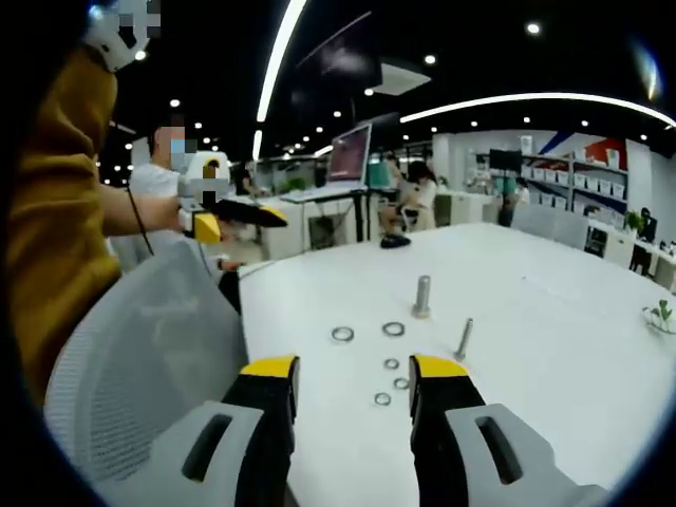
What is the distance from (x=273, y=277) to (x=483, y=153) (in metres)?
4.322

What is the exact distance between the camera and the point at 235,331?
33.0 cm

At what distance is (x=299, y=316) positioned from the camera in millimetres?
360

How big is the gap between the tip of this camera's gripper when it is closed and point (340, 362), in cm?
14.8

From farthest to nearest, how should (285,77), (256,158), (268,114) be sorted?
(256,158), (268,114), (285,77)

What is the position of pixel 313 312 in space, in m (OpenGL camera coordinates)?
(-0.054, -0.091, -0.370)

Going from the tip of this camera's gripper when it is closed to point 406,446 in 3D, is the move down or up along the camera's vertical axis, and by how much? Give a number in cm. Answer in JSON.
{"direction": "down", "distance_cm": 10.7}

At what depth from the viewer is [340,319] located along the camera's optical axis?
0.346 metres

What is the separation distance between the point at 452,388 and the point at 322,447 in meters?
0.156

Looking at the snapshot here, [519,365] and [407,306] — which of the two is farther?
[407,306]

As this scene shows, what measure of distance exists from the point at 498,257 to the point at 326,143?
431.5cm

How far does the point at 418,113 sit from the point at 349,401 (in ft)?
14.570

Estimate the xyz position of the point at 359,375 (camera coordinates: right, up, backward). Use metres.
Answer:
(0.017, -0.136, -0.236)

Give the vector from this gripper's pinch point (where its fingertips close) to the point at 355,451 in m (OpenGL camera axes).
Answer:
(0.005, -0.109, -0.019)

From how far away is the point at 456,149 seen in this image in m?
3.621

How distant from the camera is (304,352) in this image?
0.278 m

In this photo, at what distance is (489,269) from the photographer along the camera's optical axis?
484 millimetres

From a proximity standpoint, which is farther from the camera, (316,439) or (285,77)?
(285,77)

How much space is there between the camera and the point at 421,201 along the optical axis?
195.7cm

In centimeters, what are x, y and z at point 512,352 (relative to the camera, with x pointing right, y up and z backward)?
(23.3, -13.0, -22.7)

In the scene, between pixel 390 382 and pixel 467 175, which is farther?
pixel 467 175

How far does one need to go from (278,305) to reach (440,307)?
0.289 metres

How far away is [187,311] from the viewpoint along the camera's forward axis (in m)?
0.241

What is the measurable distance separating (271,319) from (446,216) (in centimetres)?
316.6

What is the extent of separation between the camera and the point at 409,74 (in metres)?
2.091

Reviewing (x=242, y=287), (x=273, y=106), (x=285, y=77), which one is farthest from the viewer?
(x=273, y=106)

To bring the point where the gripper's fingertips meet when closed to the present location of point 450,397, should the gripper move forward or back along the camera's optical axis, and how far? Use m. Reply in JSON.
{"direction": "back", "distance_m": 0.060}
